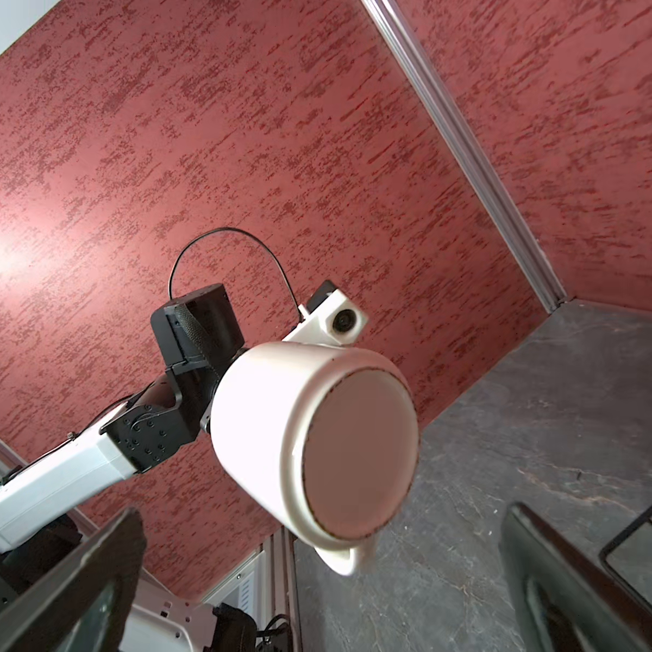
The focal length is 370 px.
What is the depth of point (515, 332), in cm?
80.0
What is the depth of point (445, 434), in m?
0.674
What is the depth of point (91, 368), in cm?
68.9
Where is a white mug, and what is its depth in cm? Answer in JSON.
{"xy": [321, 456], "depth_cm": 14.6}
